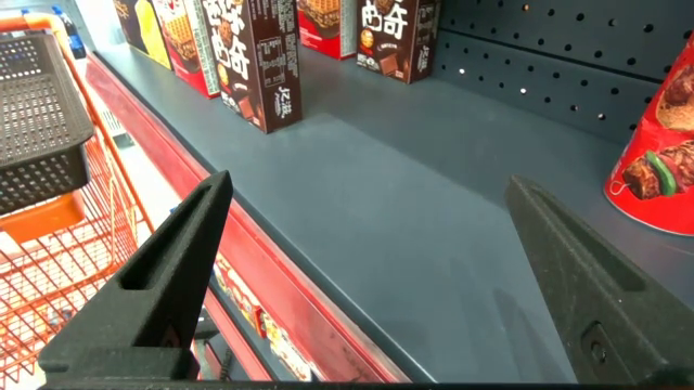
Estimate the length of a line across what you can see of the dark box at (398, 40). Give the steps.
Actual size ≈ 11.1 cm
Opposite edges: (359, 40), (435, 41)
Size in pixels = sqrt((435 - 359)^2 + (41 - 40)^2) = 76 px
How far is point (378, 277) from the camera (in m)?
0.240
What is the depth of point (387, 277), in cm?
23.9
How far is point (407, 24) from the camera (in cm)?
45.8
